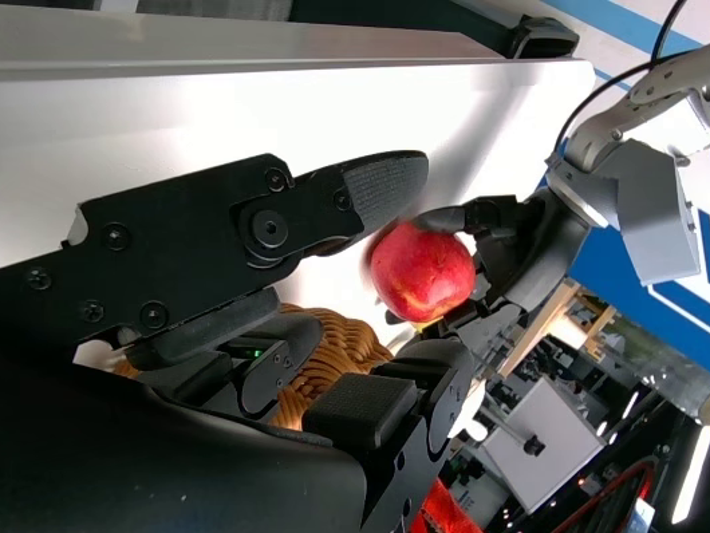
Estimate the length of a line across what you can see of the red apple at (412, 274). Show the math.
Actual span ≈ 7.5 cm
Endpoints: (379, 297), (461, 242)
Apparent span = √((461 − 379)² + (297 − 242)²) = 99 px
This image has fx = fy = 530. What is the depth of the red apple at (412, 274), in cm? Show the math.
Depth = focal length × actual span / apparent span = 530 × 7.5 / 99 = 40.2 cm
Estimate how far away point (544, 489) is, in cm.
170.4
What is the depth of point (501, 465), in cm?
183.5
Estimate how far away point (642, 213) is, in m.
0.29
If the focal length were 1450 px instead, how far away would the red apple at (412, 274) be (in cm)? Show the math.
Depth = focal length × actual span / apparent span = 1450 × 7.5 / 99 = 109.8 cm
